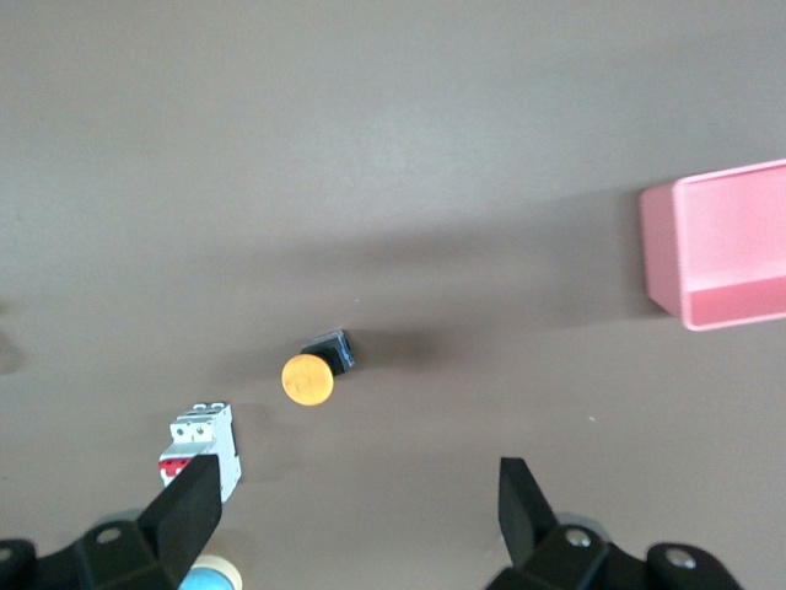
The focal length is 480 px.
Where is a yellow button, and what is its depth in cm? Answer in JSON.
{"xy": [307, 375], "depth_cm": 35.1}
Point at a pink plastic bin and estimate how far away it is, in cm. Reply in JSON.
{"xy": [714, 228], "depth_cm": 39.3}
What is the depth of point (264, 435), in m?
0.444
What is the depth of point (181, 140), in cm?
39.7
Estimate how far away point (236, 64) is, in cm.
38.4
